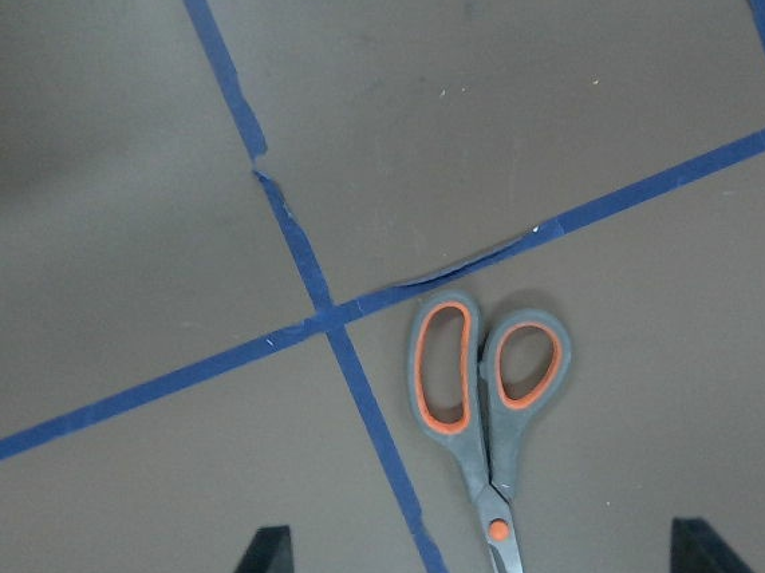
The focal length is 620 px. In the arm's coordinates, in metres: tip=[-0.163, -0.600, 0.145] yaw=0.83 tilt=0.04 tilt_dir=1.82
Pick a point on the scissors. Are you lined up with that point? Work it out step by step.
Scissors: at (484, 439)
Where the gripper would land: (451, 408)
Gap right in the image ≈ 0.016 m
Gap up in the image ≈ -0.016 m
Image right, in the arm's axes = (cos(yaw), sin(yaw)) = (cos(0.83), sin(0.83)) = (0.675, 0.738)
Image up, in the arm's axes = (-sin(yaw), cos(yaw)) = (-0.738, 0.675)
Move = gap right × image right + gap up × image up = 0.016 × (0.675, 0.738) + (-0.016) × (-0.738, 0.675) = (0.023, 0.001) m
Goal = tip + move = (-0.163, -0.600) + (0.023, 0.001) = (-0.140, -0.599) m
Length of the move = √(0.023² + 0.001²) = 0.023 m
Lined up (within 0.02 m)? 0.023 ≥ 0.02, so no
